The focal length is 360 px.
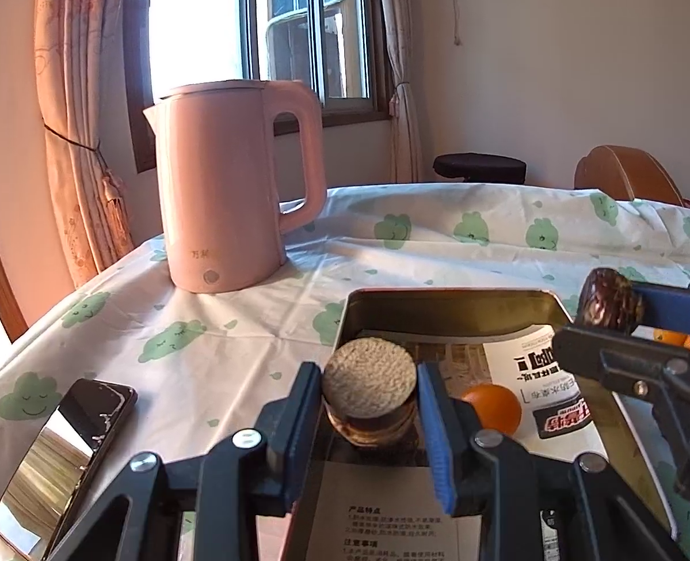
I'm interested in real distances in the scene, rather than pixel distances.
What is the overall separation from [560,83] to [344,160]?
161.3 centimetres

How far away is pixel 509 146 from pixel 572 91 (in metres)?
0.651

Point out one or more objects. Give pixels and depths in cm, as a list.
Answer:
- tablecloth (240, 333): 28.5 cm
- dark fruit (607, 301): 9.4 cm
- tin tray (597, 408): 14.7 cm
- printed paper liner (401, 540): 12.6 cm

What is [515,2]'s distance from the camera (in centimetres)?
165.1

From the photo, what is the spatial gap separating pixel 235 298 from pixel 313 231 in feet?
0.484

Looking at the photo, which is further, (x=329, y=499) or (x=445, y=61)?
(x=445, y=61)

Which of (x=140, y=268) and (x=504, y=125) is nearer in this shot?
(x=140, y=268)

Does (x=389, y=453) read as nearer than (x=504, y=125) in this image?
Yes

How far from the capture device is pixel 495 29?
1.835m

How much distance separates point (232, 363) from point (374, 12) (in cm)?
247.5

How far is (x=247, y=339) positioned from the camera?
0.908ft

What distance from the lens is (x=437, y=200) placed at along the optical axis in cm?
42.4

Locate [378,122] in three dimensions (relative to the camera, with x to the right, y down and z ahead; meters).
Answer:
(0.205, -1.023, 2.111)

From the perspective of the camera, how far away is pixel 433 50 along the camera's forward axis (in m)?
2.128

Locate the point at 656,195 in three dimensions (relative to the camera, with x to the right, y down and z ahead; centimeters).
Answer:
(119.4, -33.5, 92.7)

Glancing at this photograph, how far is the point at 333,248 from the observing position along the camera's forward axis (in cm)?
41.1

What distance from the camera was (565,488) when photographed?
0.189 feet

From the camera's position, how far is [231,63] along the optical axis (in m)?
1.185
